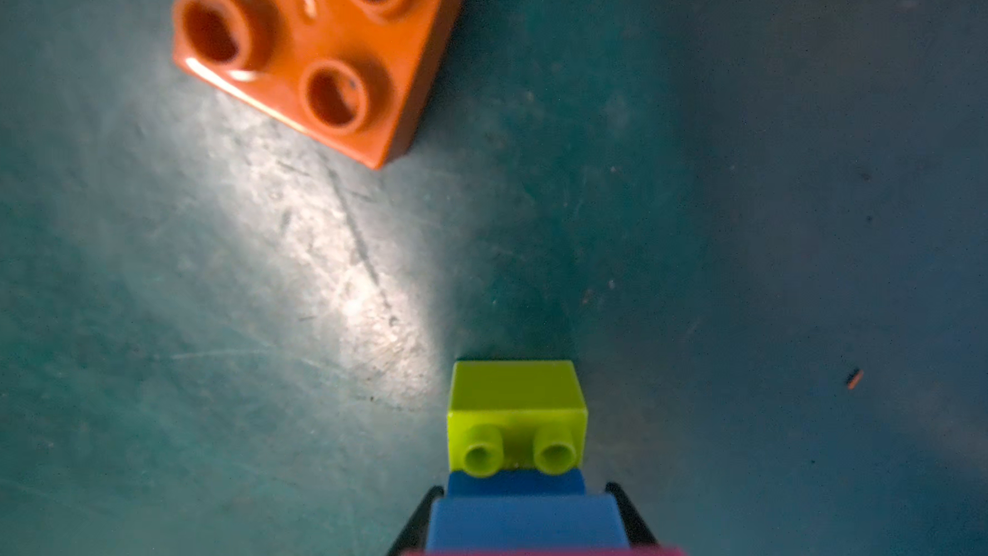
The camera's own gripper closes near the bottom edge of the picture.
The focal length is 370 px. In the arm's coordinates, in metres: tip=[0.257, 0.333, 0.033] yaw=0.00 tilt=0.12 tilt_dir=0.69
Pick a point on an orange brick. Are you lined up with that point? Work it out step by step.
Orange brick: at (329, 57)
Spot straight below the gripper: (523, 460)
Offset right in the picture ≈ -0.034 m
Offset up in the picture ≈ 0.095 m
Picture right, in the arm's axes = (cos(yaw), sin(yaw)) = (cos(0.00), sin(0.00)) = (1.000, 0.000)
Picture up, in the arm's axes = (-sin(yaw), cos(yaw)) = (0.000, 1.000)
Move = offset right × picture right + offset up × picture up = -0.034 × (1.000, 0.000) + 0.095 × (0.000, 1.000) = (-0.034, 0.095) m
New position = tip + move = (0.257, 0.333) + (-0.034, 0.095) = (0.223, 0.428) m
Length of the move = √((-0.034)² + 0.095²) = 0.101 m
Lined up (within 0.02 m)? 0.101 ≥ 0.02, so no
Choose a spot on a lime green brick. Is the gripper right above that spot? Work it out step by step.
Lime green brick: at (518, 407)
Spot straight below the gripper: (523, 460)
Offset right in the picture ≈ -0.004 m
Offset up in the picture ≈ 0.033 m
Picture right, in the arm's axes = (cos(yaw), sin(yaw)) = (cos(0.00), sin(0.00)) = (1.000, 0.000)
Picture up, in the arm's axes = (-sin(yaw), cos(yaw)) = (0.000, 1.000)
Move = offset right × picture right + offset up × picture up = -0.004 × (1.000, 0.000) + 0.033 × (0.000, 1.000) = (-0.004, 0.033) m
New position = tip + move = (0.257, 0.333) + (-0.004, 0.033) = (0.253, 0.366) m
Length of the move = √((-0.004)² + 0.033²) = 0.033 m
Lined up (within 0.02 m)? 0.033 ≥ 0.02, so no
